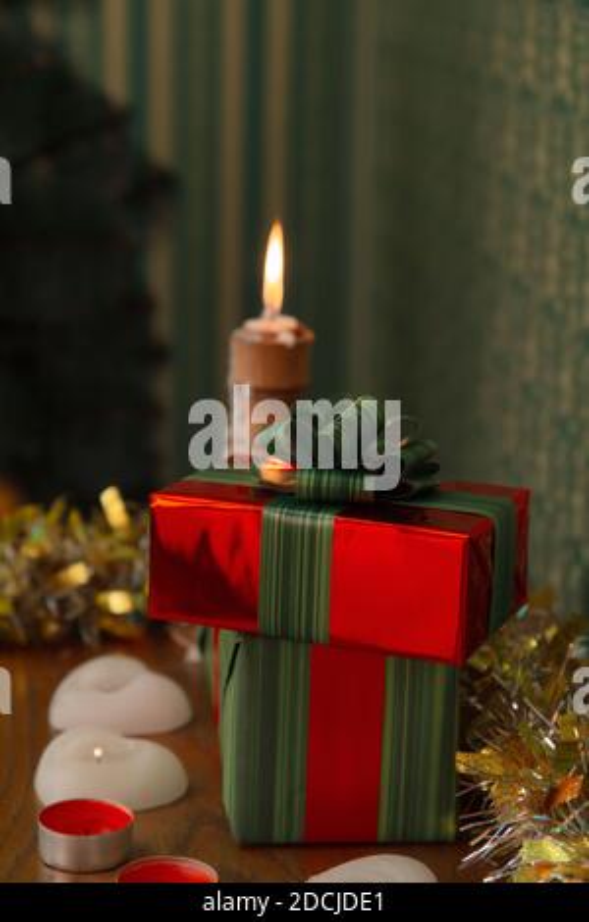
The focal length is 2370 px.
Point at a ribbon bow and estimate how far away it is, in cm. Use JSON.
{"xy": [338, 450], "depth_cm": 99.4}
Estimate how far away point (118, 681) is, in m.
1.15
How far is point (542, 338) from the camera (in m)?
1.25
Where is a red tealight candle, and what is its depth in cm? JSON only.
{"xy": [167, 870], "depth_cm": 96.0}
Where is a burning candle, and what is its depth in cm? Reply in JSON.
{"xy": [271, 340], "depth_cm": 114.0}
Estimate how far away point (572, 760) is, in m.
0.95
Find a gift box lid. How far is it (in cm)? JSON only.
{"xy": [342, 563], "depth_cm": 97.4}
